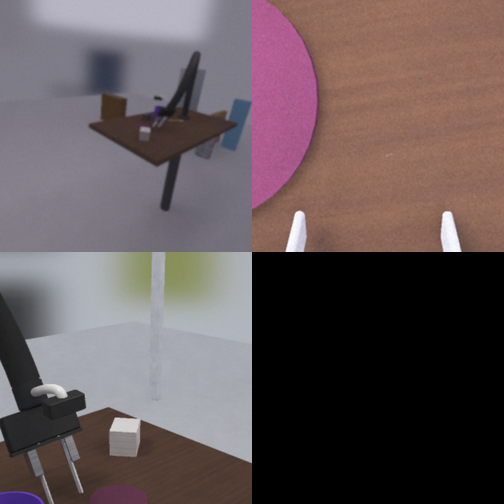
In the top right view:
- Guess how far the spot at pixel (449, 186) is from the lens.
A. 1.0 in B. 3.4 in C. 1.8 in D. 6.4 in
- D
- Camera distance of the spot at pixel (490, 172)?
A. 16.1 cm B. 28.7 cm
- A
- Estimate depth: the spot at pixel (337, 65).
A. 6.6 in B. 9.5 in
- A
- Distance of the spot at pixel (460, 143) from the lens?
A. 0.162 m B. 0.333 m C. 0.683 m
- A
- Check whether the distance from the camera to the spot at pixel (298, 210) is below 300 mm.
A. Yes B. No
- A
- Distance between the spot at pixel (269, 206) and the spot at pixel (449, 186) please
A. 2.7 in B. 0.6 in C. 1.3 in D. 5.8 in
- A
